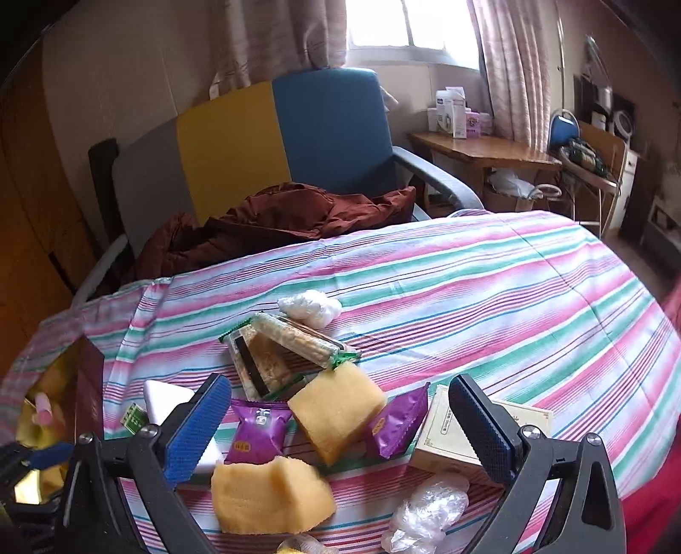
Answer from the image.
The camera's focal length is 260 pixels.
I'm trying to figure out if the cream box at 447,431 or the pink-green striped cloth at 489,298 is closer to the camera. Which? The cream box
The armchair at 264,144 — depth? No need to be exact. 75cm
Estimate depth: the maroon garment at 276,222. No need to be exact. 50cm
